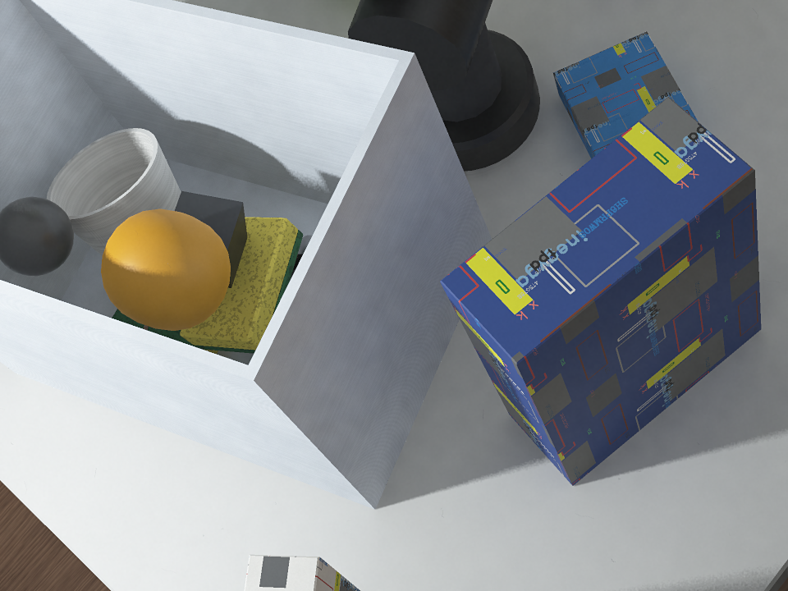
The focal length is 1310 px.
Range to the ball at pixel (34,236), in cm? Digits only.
80.8
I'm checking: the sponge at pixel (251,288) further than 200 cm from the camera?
no
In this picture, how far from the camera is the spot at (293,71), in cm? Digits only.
76.9
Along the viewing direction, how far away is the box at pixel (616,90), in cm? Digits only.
88.6
